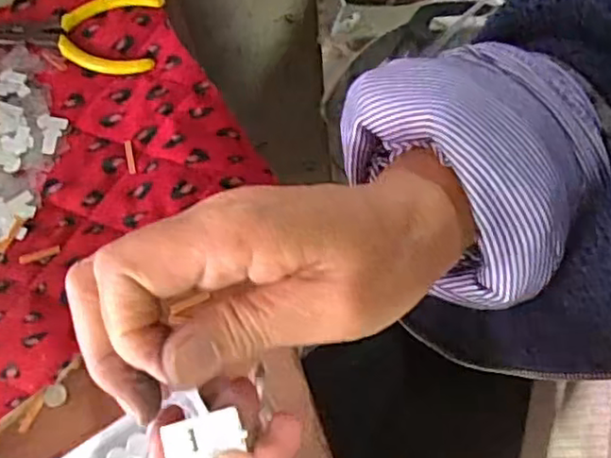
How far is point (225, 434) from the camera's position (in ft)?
0.71

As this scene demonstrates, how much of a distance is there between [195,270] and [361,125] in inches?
4.71

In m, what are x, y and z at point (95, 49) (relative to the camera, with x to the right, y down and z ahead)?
(-0.129, -0.110, 0.403)

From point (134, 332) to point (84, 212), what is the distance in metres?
0.17

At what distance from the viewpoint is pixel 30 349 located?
32.5cm

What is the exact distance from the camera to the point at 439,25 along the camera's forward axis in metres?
1.06

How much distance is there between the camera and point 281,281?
0.21 metres

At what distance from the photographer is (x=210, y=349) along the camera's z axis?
0.21 m

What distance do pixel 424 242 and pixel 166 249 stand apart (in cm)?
9.1

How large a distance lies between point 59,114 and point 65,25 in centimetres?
6.4

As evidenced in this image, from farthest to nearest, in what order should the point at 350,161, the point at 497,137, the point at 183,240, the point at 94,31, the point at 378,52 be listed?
the point at 378,52, the point at 94,31, the point at 350,161, the point at 497,137, the point at 183,240

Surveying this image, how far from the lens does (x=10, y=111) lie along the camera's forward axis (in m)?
0.38

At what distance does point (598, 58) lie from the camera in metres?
0.30

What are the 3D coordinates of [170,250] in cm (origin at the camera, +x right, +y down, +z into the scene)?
(-4.2, 0.7, 20.2)

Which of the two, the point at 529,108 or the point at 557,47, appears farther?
the point at 557,47

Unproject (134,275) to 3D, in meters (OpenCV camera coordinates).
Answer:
(-0.054, 0.015, 0.202)

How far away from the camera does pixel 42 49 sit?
403 millimetres

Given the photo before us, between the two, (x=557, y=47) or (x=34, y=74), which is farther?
(x=34, y=74)

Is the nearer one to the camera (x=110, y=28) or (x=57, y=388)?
(x=57, y=388)

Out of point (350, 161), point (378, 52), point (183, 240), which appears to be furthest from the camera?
point (378, 52)

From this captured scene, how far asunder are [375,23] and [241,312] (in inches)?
47.01

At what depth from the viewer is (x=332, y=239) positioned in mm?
212

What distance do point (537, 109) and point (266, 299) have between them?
0.461ft
